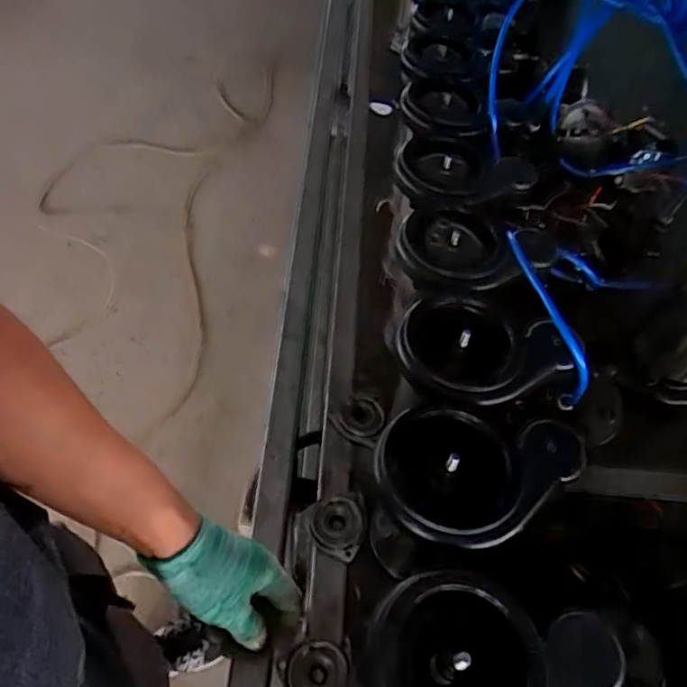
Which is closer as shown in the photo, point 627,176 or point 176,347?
point 627,176

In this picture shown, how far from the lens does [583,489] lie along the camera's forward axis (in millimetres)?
647

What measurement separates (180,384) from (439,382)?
1319 mm

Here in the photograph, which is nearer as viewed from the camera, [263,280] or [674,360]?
[674,360]

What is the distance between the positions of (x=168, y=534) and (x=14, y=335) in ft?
0.593

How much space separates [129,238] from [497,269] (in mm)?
1482

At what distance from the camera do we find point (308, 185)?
2.814 feet

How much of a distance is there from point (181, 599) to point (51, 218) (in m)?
1.718

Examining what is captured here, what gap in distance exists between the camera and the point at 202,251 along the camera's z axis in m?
1.843

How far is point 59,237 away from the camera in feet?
5.914

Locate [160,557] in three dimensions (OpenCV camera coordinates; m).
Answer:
(-0.140, 0.164, 0.444)

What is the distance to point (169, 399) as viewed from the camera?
1696mm

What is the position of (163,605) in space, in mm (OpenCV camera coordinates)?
(-375, 546, 1208)

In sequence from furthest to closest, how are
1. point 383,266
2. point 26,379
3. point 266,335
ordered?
1. point 266,335
2. point 383,266
3. point 26,379

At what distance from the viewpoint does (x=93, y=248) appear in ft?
5.664

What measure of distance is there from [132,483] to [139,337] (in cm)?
135.3

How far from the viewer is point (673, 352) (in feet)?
2.307

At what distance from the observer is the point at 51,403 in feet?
1.310

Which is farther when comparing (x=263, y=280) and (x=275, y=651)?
(x=263, y=280)

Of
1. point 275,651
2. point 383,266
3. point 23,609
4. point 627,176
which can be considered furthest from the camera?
point 627,176

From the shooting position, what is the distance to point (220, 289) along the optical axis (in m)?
1.777

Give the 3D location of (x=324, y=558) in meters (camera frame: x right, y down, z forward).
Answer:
(-0.019, 0.214, 0.578)

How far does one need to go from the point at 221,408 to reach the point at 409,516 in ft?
4.349
